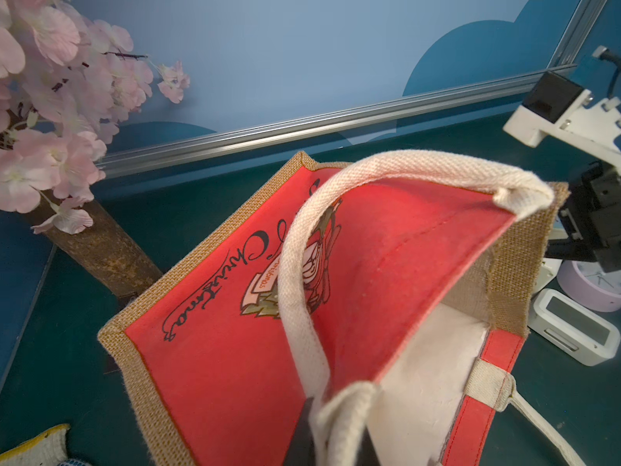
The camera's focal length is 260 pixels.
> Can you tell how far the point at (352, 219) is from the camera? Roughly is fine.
12 centimeters
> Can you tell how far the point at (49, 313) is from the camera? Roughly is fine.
40 centimeters
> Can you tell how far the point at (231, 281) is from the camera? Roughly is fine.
20 centimeters
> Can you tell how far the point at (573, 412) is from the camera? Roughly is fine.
26 centimeters
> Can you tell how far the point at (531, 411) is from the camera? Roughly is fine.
25 centimeters
